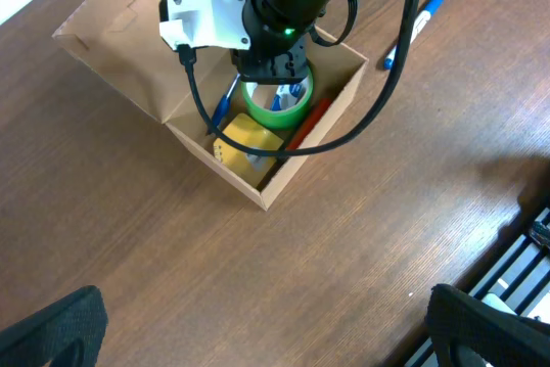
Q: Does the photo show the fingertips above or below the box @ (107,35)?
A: below
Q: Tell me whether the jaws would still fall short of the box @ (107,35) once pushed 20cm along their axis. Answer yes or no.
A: yes
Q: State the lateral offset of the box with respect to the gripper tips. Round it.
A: 18cm to the left
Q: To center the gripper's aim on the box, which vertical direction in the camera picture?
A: up
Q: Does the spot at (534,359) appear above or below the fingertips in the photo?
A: below
